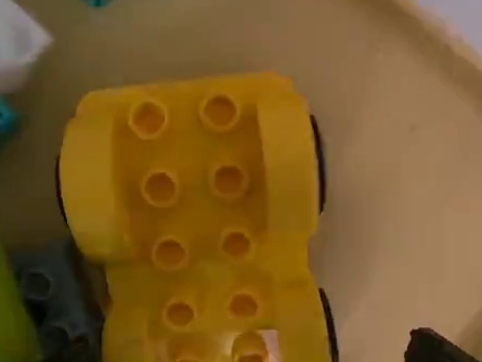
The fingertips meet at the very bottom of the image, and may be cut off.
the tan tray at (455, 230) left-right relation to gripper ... right
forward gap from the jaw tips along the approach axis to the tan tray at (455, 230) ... 0.045m
